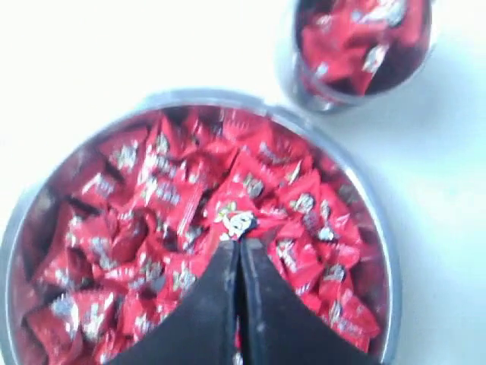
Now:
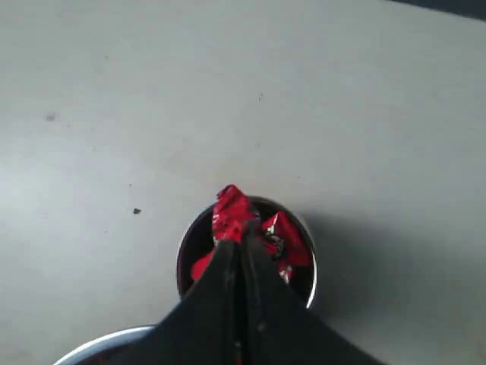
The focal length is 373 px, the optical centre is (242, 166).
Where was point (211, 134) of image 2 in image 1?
out of view
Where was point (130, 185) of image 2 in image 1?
out of view
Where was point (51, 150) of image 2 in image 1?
out of view
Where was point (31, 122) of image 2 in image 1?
out of view
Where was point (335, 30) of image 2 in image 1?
out of view
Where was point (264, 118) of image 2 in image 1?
out of view
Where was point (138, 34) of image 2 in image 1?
out of view
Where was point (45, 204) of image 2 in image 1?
out of view
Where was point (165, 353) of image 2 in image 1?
on the gripper
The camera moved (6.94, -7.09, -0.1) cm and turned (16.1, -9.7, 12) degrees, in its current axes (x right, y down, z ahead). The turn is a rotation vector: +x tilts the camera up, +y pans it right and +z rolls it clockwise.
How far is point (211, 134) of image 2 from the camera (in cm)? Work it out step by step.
Match in image 1: out of view, so can't triangulate
Estimated depth: about 27.2 cm
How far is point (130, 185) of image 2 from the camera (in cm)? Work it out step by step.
Match in image 1: out of view, so can't triangulate
Estimated depth: about 27.4 cm
